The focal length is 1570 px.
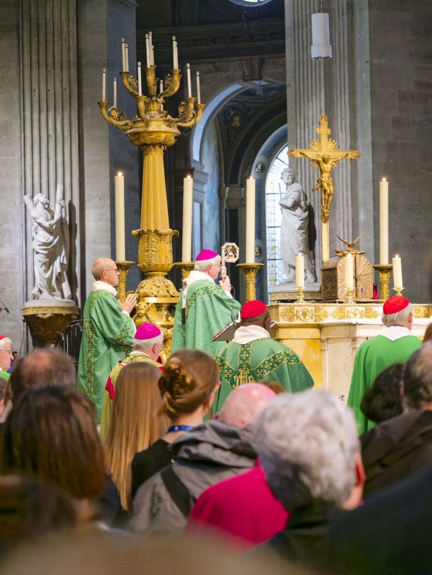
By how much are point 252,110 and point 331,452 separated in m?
41.9

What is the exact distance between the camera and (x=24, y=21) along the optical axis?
26428mm

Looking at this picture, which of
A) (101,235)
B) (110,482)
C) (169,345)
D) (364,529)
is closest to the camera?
(364,529)

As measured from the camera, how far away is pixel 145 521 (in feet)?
14.4

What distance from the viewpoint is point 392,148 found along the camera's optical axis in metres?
24.0

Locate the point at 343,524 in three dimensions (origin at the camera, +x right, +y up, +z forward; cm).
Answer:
(15, -29, 188)

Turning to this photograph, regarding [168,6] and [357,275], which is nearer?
[357,275]

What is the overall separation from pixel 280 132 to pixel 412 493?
43.8 m

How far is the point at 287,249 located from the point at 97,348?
11.0m

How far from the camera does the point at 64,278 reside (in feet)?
84.3

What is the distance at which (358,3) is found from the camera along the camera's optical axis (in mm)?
24483

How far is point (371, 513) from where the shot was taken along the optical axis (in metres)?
1.86

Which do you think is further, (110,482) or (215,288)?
(215,288)

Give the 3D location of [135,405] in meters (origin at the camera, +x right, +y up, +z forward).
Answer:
(-0.31, -0.46, 6.16)

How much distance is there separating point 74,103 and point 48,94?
1.58 feet

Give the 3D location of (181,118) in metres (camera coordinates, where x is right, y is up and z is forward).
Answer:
(-0.26, 1.30, 12.01)

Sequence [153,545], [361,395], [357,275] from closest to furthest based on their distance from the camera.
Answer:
[153,545], [361,395], [357,275]

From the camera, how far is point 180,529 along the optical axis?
3.88 metres

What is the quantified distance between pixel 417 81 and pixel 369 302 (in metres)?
10.7

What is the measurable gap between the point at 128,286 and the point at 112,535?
83.8 feet

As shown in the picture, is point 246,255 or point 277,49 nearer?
point 246,255

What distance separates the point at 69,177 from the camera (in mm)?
25780

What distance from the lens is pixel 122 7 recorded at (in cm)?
2767
